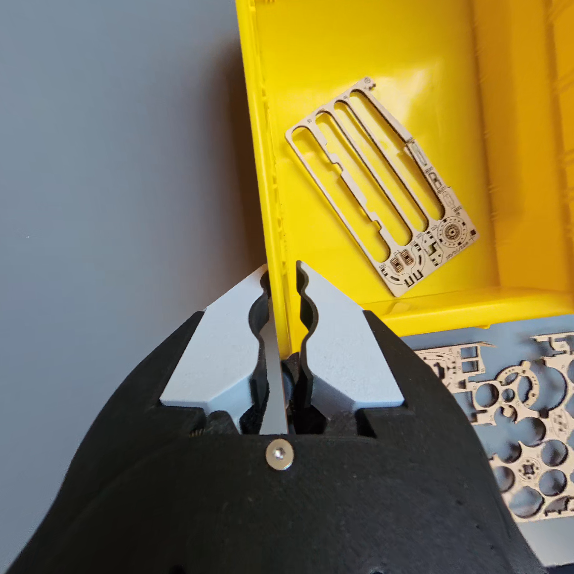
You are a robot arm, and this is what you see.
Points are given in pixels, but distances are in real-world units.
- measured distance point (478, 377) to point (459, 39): 28.9 centimetres
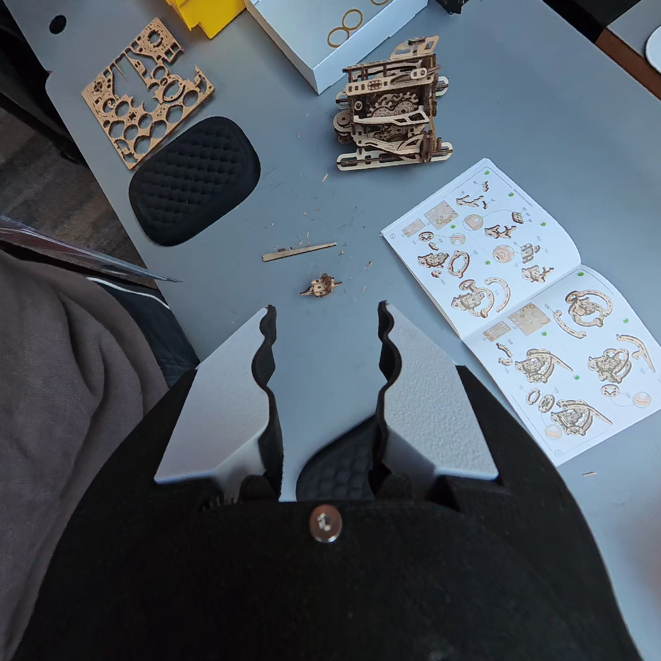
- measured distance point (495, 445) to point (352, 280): 27.7 centimetres
